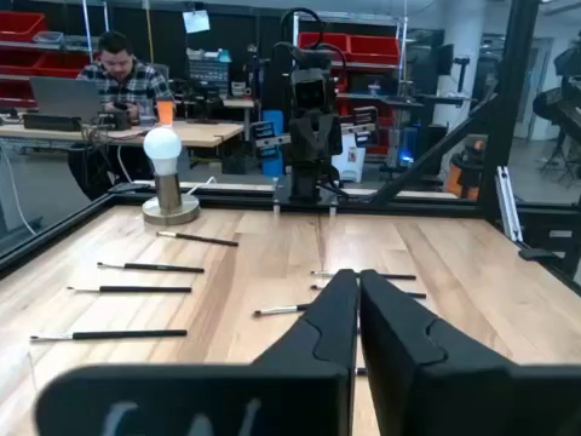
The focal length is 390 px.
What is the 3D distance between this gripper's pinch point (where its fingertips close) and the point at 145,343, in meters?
0.335

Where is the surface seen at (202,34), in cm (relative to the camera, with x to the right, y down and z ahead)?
(-94.8, -199.9, 436.5)

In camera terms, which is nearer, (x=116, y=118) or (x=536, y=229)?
(x=536, y=229)

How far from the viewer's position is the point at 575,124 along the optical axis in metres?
0.723

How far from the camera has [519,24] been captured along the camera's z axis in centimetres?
63.4

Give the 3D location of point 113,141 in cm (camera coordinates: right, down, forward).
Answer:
(-82.6, -35.9, 190.5)

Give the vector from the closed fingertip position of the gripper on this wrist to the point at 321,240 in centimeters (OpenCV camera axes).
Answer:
(3.1, 1.6, 52.2)

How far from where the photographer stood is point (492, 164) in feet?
2.339

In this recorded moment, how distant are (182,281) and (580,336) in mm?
462

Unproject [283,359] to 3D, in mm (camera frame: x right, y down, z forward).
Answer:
(-1, 22, 60)

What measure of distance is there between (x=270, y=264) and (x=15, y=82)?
179.93 inches

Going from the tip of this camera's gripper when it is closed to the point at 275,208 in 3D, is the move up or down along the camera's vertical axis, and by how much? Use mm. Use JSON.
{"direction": "up", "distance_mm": 37}

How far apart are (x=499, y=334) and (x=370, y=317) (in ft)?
1.273

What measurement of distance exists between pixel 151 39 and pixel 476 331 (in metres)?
4.791

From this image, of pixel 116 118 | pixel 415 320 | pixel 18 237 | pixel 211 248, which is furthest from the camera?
pixel 18 237

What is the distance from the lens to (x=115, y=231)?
64.4cm

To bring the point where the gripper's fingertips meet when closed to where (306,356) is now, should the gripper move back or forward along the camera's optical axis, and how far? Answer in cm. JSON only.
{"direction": "back", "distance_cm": 4.8}

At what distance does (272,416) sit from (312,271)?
49.8cm

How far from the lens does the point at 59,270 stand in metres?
0.519

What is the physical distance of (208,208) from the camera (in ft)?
2.504

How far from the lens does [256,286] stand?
1.613ft

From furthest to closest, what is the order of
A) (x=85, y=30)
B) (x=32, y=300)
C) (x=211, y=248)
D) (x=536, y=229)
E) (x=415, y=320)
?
1. (x=85, y=30)
2. (x=536, y=229)
3. (x=211, y=248)
4. (x=32, y=300)
5. (x=415, y=320)

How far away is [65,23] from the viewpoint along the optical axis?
164.10 inches

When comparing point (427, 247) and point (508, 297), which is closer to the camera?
point (508, 297)

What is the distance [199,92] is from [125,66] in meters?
0.480

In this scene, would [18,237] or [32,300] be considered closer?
[32,300]

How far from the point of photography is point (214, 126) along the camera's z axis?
7.789 ft
